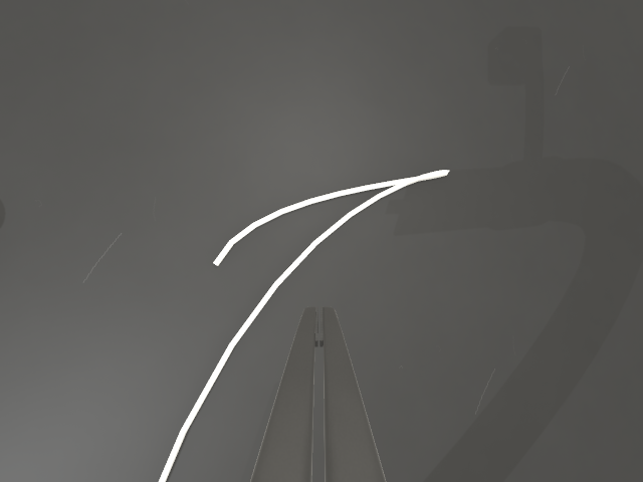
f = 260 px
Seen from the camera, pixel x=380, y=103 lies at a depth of 0.268 meters.
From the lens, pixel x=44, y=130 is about 0.214 meters away.
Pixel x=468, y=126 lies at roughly 0.284 meters from the camera.
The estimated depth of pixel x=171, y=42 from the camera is 0.238 meters.
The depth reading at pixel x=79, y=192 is 0.214 meters.
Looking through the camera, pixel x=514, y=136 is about 0.293 meters away.
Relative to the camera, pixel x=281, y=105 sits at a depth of 0.250 meters.
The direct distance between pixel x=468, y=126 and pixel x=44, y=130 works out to 0.389 meters.
